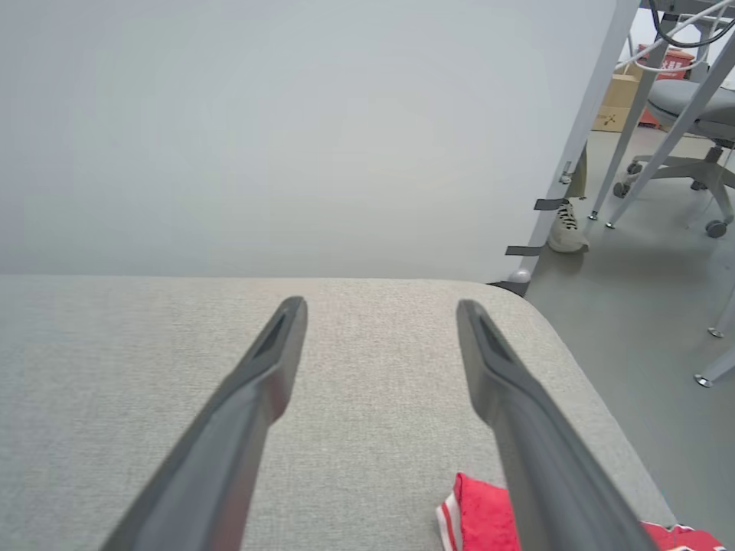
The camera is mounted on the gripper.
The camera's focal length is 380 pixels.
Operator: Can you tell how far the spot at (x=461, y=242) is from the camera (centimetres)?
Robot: Estimated at 66.1cm.
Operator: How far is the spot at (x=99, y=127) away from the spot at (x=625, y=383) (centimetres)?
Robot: Estimated: 121.2cm.
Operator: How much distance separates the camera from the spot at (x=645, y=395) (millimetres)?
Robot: Maybe 906mm.
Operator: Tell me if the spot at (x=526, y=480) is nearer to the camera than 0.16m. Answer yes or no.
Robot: Yes
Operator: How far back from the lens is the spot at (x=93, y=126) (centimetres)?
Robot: I'd estimate 51.9cm.
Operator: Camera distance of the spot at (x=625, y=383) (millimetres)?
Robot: 932mm.
